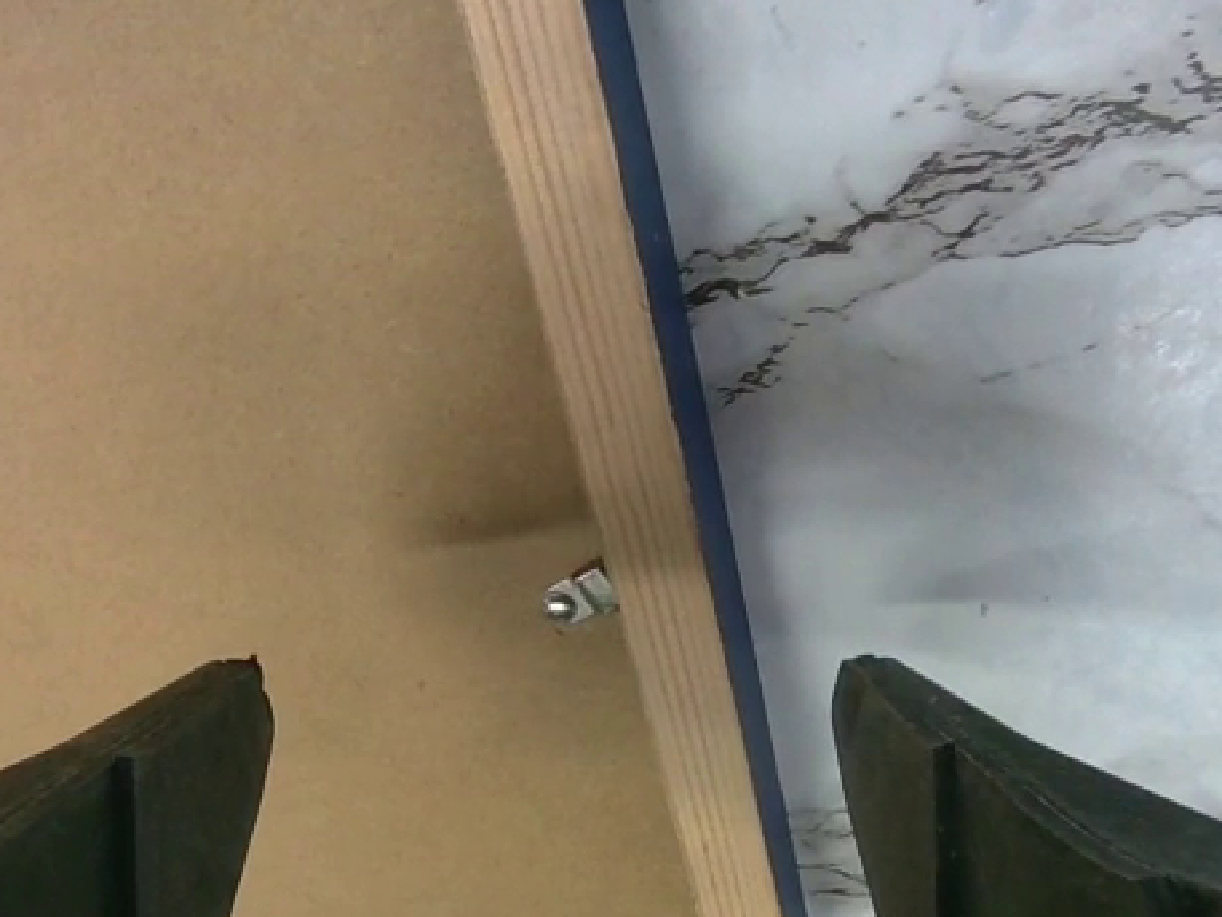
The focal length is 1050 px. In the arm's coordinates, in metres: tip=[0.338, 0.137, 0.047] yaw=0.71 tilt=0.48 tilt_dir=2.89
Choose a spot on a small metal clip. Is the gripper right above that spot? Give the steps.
Small metal clip: at (581, 594)
Where the gripper would land: (601, 592)
Gap right in the image ≈ -0.004 m
Gap up in the image ≈ -0.002 m
Image right, in the arm's axes = (cos(yaw), sin(yaw)) = (cos(0.71), sin(0.71)) = (0.758, 0.652)
Image up, in the arm's axes = (-sin(yaw), cos(yaw)) = (-0.652, 0.758)
Move = gap right × image right + gap up × image up = -0.004 × (0.758, 0.652) + (-0.002) × (-0.652, 0.758) = (-0.002, -0.004) m
New position = tip + move = (0.338, 0.137) + (-0.002, -0.004) = (0.336, 0.133) m
Length of the move = √((-0.002)² + (-0.004)²) = 0.004 m
Lined up (within 0.02 m)? 0.004 < 0.02, so yes
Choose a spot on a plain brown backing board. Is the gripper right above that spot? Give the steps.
Plain brown backing board: at (143, 367)
Where the gripper would land: (601, 592)
Gap right in the image ≈ -0.083 m
Gap up in the image ≈ 0.031 m
Image right, in the arm's axes = (cos(yaw), sin(yaw)) = (cos(0.71), sin(0.71)) = (0.758, 0.652)
Image up, in the arm's axes = (-sin(yaw), cos(yaw)) = (-0.652, 0.758)
Move = gap right × image right + gap up × image up = -0.083 × (0.758, 0.652) + 0.031 × (-0.652, 0.758) = (-0.083, -0.031) m
New position = tip + move = (0.338, 0.137) + (-0.083, -0.031) = (0.255, 0.106) m
Length of the move = √((-0.083)² + (-0.031)²) = 0.089 m
Lined up (within 0.02 m)? 0.089 ≥ 0.02, so no
